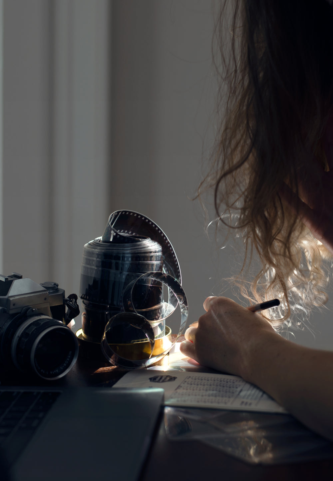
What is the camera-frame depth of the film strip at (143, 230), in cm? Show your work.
Edge pixels: (102, 235), (181, 278)
Physical span parallel to the image plane ≈ 19.1 cm
Apparent span = √((181 - 102)² + (278 - 235)²) = 90 px
Focal length ≈ 370 px
Depth = focal length × physical span / apparent span = 370 × 19.1 / 90 = 78.5 cm
